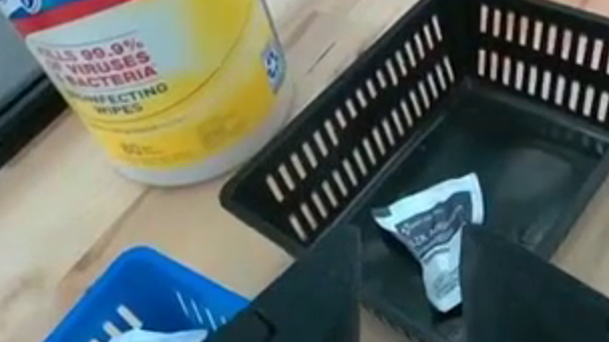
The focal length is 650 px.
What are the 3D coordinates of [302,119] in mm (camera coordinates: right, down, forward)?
(0, -21, 266)

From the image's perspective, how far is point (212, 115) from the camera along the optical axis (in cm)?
30.5

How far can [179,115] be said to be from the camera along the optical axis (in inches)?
11.75

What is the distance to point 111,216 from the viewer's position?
1.106ft

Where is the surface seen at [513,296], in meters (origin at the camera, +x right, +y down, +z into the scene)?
(0.026, 0.015, 0.079)

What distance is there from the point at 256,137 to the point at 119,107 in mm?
68

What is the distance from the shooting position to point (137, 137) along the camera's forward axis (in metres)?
0.309

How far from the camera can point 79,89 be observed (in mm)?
291

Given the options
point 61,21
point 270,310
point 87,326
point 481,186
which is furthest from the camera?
point 481,186

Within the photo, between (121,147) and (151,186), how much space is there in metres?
0.032

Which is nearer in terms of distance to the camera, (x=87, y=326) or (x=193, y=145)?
(x=87, y=326)

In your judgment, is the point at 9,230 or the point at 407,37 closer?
the point at 407,37

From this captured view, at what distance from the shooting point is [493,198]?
0.281 m

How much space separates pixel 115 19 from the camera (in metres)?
0.258

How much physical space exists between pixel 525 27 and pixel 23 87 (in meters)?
0.296

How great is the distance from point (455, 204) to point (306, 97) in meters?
0.119

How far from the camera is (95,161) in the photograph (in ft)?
1.204

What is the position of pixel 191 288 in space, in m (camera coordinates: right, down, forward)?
(-0.038, 0.039, 0.225)

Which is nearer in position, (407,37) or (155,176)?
(407,37)

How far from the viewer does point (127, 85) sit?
0.282 meters

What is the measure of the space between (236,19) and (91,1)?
63 millimetres

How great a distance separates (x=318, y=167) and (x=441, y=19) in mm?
95

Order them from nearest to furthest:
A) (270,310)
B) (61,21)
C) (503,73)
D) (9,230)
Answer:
(270,310) → (61,21) → (503,73) → (9,230)
